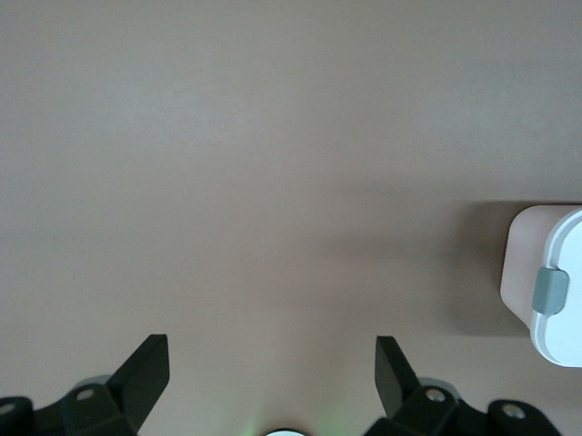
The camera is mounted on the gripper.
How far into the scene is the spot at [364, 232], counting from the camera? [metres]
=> I'd estimate 0.619 m.
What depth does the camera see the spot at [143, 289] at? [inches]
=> Roughly 25.4 in.
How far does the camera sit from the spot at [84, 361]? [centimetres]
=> It's 67.8 cm away.
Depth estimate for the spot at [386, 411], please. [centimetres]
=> Looks like 13.4 cm.
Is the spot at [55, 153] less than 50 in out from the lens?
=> yes
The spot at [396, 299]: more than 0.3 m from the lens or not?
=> yes
